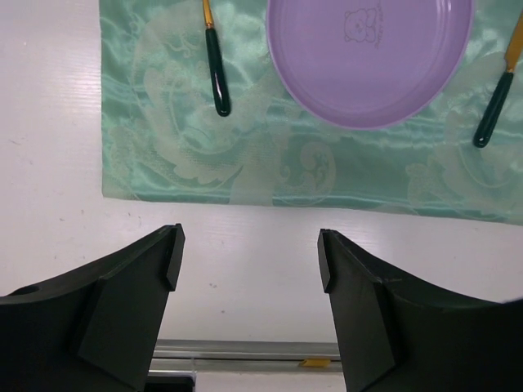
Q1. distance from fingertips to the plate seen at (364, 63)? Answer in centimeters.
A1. roughly 26.0 centimeters

